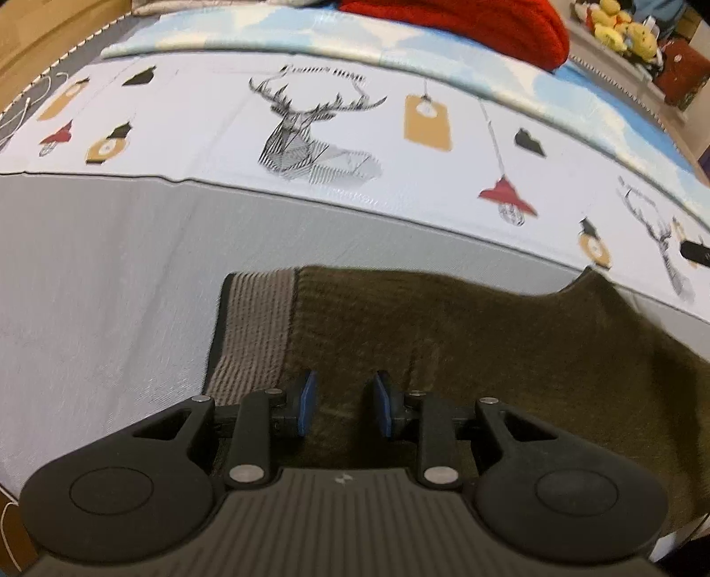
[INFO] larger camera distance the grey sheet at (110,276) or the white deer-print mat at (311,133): the white deer-print mat
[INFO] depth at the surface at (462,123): 399 millimeters
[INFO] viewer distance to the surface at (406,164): 334 millimeters
